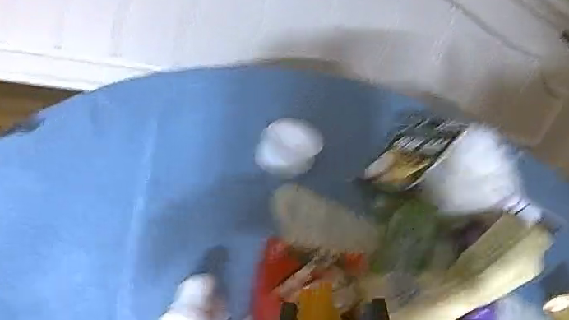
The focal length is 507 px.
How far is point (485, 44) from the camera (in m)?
1.097
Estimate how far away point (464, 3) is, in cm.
101.2
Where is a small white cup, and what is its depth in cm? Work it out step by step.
Pixel: (291, 146)
Opposite edges: (261, 133), (314, 162)
Size in pixels = √((314 − 261)² + (162 − 133)²) = 60 px
Actual size ≈ 3.7 cm
Depth = focal length × actual size / size in pixels = 507 × 3.7 / 60 = 31.3 cm
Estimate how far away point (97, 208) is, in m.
0.233
